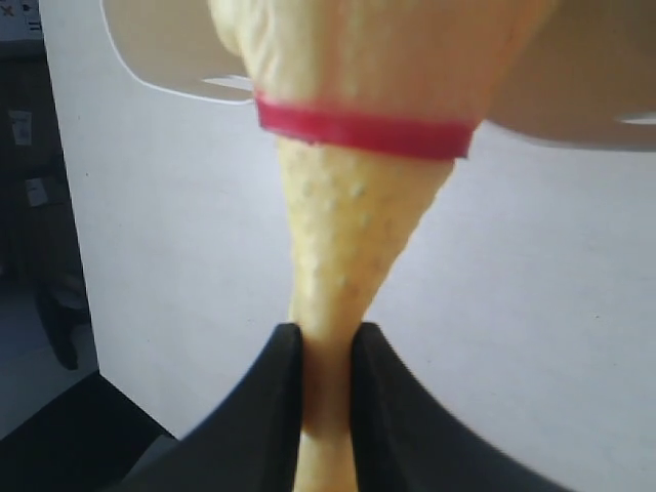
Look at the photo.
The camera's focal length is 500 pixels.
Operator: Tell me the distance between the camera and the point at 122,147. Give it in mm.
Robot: Around 651 millimetres.
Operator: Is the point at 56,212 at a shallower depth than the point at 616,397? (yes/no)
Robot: no
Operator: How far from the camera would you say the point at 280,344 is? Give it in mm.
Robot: 103 millimetres, roughly.
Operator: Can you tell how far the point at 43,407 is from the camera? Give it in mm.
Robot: Roughly 1516 millimetres from the viewpoint.
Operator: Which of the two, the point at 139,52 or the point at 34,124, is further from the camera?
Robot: The point at 34,124, by depth.
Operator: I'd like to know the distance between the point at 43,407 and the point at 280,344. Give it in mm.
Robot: I get 1720 millimetres.
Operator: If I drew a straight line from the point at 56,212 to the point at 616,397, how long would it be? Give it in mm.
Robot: Somewhere around 1807 millimetres.
